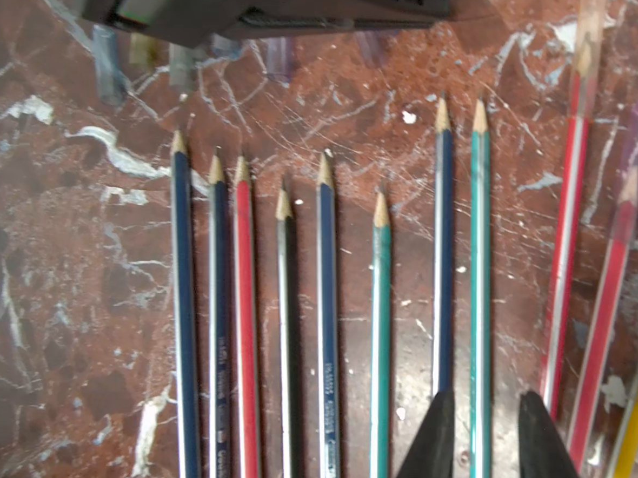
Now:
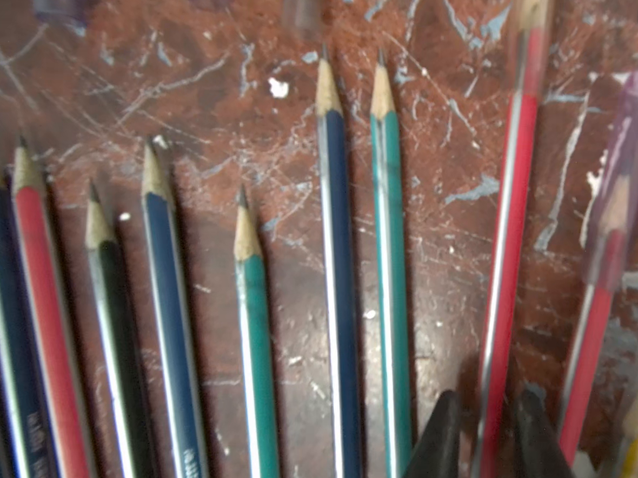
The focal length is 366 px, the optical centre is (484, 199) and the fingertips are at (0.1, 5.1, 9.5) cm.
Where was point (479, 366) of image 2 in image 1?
[539, 308]
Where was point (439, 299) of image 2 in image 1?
[511, 258]
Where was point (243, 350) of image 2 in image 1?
[371, 292]
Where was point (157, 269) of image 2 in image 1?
[320, 234]
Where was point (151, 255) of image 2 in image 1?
[318, 224]
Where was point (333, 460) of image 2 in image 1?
[430, 378]
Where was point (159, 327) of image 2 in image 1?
[318, 273]
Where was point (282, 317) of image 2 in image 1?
[399, 272]
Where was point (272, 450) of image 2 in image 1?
[385, 368]
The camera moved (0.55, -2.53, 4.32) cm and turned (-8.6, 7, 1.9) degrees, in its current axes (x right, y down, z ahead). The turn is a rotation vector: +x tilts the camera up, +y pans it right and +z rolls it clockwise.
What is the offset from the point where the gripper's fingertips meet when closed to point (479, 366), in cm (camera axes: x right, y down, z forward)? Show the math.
In image 1: (539, 308)
Lens distortion: small
Without the rotation = (539, 308) rotated by (8.6, -7, -1.9) degrees = (495, 248)
Shift in y = 248 − 366 = -118 px
Pixels from centre = 248 − 199 = 49 px
Depth = (focal length × move down − pixels from centre × move ahead) / shift = (366 × (-2.53) − 49 × 4.32) / (-118) = (-925.98 − 211.68) / (-118) = -1137.66 / (-118) = 9.6 cm
Right of the camera ≈ -0.1 cm
Down from the camera ≈ 4.1 cm
Offset = (right, down, depth) − fingertips = (-0.1, 4.1, 9.6) − (0.1, 5.1, 9.5) = (-0.2, -1.0, 0.1) cm
Would closing now pinch that exact spot? maybe
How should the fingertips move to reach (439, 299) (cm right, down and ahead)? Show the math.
In image 1: (511, 258)
Lens distortion: small
Without the rotation = (511, 258) rotated by (8.6, -7, -1.9) degrees = (467, 202)
Shift in y = 202 − 299 = -97 px
Pixels from centre = 202 − 199 = 3 px
Depth = (focal length × move down − pixels from centre × move ahead) / shift = (366 × (-2.53) − 3 × 4.32) / (-97) = (-925.98 − 12.96) / (-97) = -938.94 / (-97) = 9.7 cm
Right of the camera = (x − centre x) × depth / focal length = (439 − 484) × 9.7 / 366 = -1.2 cm
Down from the camera = (y − centre y) × depth / focal length = (299 − 199) × 9.7 / 366 = 2.7 cm
Offset = (right, down, depth) − fingertips = (-1.2, 2.7, 9.7) − (0.1, 5.1, 9.5) = (-1.3, -2.4, 0.2) cm
Would closing now pinch that exact spot? no
